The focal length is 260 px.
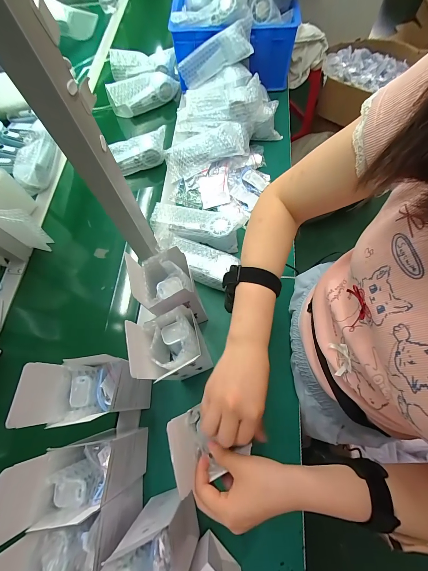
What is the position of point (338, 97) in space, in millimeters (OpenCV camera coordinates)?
(660, -999, 1368)

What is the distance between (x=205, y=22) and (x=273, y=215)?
2.160 ft

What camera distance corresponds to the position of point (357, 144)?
23.0 centimetres

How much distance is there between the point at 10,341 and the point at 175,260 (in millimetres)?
470

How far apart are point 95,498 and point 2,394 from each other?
1.484ft

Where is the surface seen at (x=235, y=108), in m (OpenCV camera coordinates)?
(0.055, -0.443, 0.643)

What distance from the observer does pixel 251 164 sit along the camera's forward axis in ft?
2.24

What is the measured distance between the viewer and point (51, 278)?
0.73m

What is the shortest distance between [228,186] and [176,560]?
27.75 inches

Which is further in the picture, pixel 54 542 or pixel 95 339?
pixel 95 339

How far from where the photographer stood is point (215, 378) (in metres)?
0.29

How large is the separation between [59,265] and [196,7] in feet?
2.55

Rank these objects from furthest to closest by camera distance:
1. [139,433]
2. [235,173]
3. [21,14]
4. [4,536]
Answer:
[235,173]
[139,433]
[4,536]
[21,14]

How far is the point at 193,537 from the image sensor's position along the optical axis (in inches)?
16.08

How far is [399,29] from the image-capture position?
1847 millimetres

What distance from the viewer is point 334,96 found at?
1.36 metres

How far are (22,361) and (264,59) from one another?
1.00 meters

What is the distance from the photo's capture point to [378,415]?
29.3 centimetres

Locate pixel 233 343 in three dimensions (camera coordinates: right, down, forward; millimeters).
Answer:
(23, 69, 303)

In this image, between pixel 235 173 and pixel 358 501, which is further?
pixel 235 173

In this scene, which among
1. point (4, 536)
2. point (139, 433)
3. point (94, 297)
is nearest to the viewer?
point (4, 536)

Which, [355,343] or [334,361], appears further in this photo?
[334,361]

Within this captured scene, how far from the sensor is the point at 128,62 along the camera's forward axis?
793mm
